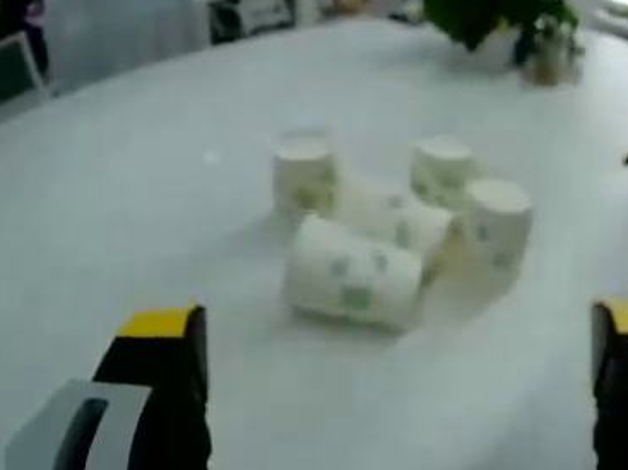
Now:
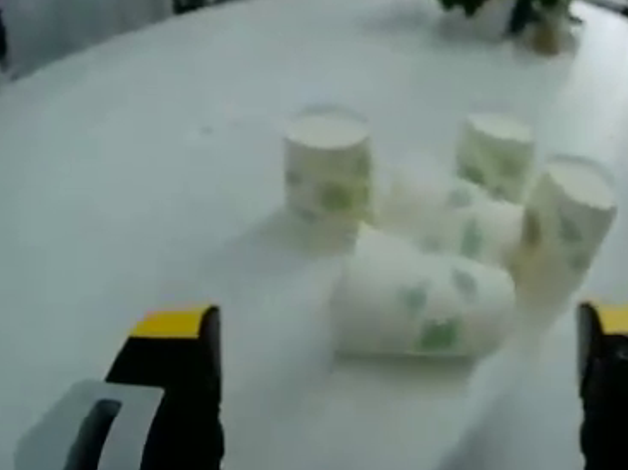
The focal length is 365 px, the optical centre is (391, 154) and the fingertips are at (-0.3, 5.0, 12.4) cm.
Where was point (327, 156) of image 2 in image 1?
[299, 167]
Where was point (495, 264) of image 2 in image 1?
[417, 253]
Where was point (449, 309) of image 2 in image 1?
[364, 278]
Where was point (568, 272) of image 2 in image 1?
[489, 268]
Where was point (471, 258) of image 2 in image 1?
[399, 247]
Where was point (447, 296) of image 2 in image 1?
[364, 269]
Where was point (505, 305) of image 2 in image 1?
[410, 279]
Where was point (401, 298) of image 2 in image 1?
[327, 267]
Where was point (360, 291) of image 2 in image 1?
[302, 263]
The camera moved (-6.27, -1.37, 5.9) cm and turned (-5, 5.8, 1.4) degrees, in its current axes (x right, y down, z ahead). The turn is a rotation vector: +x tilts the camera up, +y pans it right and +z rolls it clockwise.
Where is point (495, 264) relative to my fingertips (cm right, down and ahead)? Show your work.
In image 1: (417, 253)
Lens distortion: small
Without the rotation = (417, 253) rotated by (5, -5.8, -1.4) degrees = (382, 219)
Parallax in x = 382 − 495 = -113 px
Pixels from centre = 382 − 391 = -9 px
Depth = (focal length × move right − pixels from centre × move ahead) / parallax = (365 × (-6.27) − (-9) × 5.9) / (-113) = (-2288.55 − (-53.1)) / (-113) = -2235.45 / (-113) = 19.8 cm
Right of the camera ≈ 6.0 cm
Down from the camera ≈ 6.4 cm
Offset = (right, down, depth) − fingertips = (6.0, 6.4, 19.8) − (-0.3, 5.0, 12.4) = (6.3, 1.4, 7.4) cm
Is that point where the fingertips would close? no
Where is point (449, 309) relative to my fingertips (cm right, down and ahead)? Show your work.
In image 1: (364, 278)
Lens distortion: small
Without the rotation = (364, 278) rotated by (5, -5.8, -1.4) degrees = (330, 246)
Parallax in x = 330 − 449 = -119 px
Pixels from centre = 330 − 391 = -61 px
Depth = (focal length × move right − pixels from centre × move ahead) / parallax = (365 × (-6.27) − (-61) × 5.9) / (-119) = (-2288.55 − (-359.9)) / (-119) = -1928.65 / (-119) = 16.2 cm
Right of the camera ≈ 2.8 cm
Down from the camera ≈ 7.4 cm
Offset = (right, down, depth) − fingertips = (2.8, 7.4, 16.2) − (-0.3, 5.0, 12.4) = (3.1, 2.4, 3.8) cm
Is that point where the fingertips would close? no
